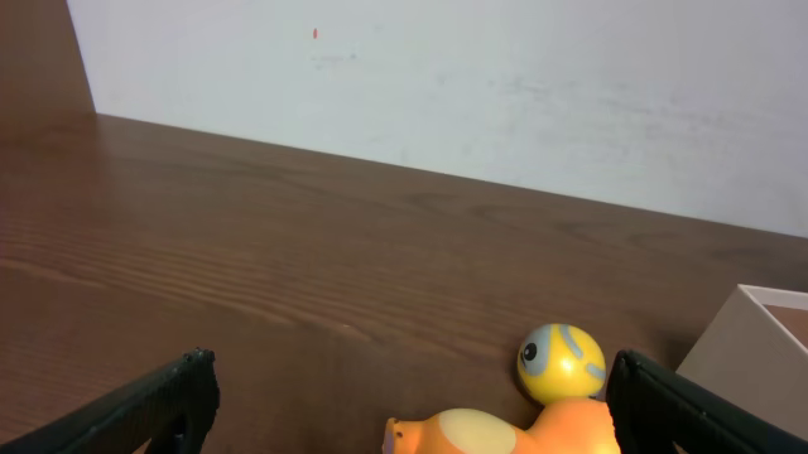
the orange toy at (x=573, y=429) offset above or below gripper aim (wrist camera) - down 11.7 cm
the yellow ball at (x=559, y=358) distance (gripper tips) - 20.3 cm
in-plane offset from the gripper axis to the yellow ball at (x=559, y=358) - right 9.9 cm, down 12.1 cm
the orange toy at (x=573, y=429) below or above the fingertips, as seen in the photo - below
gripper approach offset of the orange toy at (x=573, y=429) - 7.5 cm
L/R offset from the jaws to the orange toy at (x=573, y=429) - right 8.8 cm
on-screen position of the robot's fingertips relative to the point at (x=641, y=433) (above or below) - above
